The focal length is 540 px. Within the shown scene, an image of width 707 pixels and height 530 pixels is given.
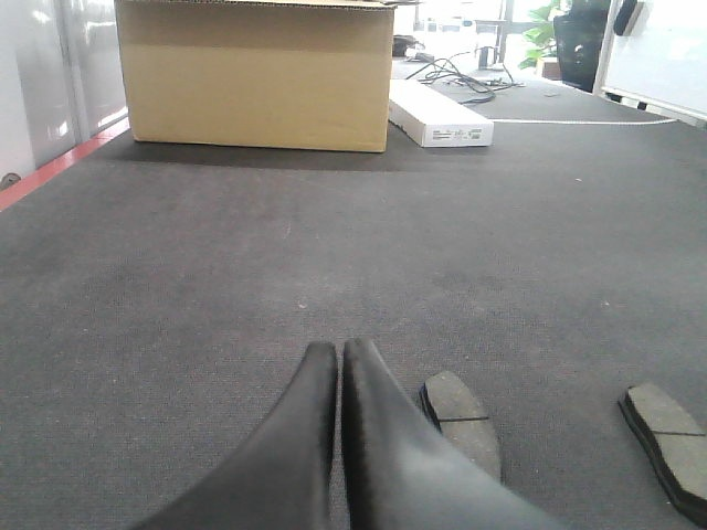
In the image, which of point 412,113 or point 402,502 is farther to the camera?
point 412,113

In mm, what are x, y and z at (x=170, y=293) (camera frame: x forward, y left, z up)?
(494, 151, -47)

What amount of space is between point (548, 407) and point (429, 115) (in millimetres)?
800

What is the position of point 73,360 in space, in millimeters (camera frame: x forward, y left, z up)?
(399, 192, -87)

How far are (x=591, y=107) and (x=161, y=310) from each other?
1.419 m

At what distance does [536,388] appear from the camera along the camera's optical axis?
0.387 meters

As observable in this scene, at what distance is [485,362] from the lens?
41.1 centimetres

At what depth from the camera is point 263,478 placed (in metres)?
0.071

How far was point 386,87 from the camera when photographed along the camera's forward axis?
3.041ft

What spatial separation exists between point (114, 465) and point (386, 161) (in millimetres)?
699

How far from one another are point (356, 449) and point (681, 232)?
2.377ft

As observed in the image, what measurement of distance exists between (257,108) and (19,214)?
0.425m

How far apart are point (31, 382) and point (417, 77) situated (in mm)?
1864

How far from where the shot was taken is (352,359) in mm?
110

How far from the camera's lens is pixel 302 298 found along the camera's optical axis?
49.0 centimetres

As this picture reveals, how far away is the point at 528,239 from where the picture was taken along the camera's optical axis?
2.089 ft

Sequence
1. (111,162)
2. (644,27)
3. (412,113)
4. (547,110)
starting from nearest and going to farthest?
(111,162) < (412,113) < (547,110) < (644,27)

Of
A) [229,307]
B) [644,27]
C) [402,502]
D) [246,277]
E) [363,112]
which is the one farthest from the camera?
[644,27]

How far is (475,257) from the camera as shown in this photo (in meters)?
0.582

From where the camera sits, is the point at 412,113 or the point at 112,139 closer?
the point at 112,139

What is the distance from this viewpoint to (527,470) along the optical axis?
0.318 m

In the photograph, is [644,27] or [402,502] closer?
[402,502]

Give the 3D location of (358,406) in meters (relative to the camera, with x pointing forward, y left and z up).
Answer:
(0.094, -0.003, -0.028)
